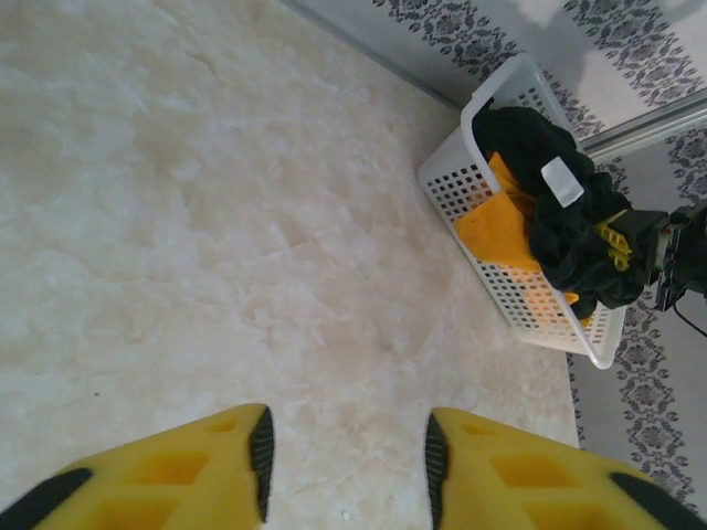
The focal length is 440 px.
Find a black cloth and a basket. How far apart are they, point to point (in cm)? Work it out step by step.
Black cloth: pixel (568, 248), depth ≈ 41.9 cm
Basket: pixel (457, 179), depth ≈ 46.0 cm
Difference across the image ≈ 12.3 cm
Depth difference = 46.0 − 41.9 = 4.1 cm
Total distance = √(difference across the image² + depth difference²) = √(12.3² + 4.1²) = 13.0 cm
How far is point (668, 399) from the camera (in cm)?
62.2
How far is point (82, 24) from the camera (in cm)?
31.0
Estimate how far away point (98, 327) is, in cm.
27.4
